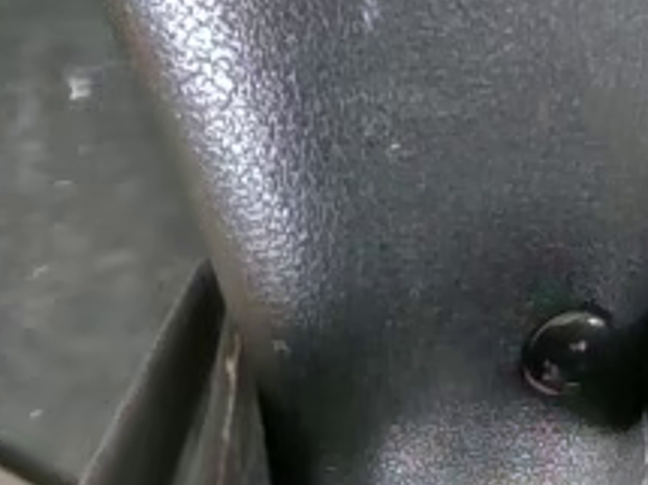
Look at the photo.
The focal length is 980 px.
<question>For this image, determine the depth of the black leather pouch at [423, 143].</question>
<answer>8.7 centimetres</answer>
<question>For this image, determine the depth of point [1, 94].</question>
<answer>13.3 centimetres</answer>
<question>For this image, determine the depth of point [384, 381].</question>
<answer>9.9 centimetres</answer>
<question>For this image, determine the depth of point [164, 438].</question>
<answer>9.1 centimetres</answer>
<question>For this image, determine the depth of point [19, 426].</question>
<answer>16.4 centimetres</answer>
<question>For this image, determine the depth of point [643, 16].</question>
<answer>8.4 centimetres</answer>
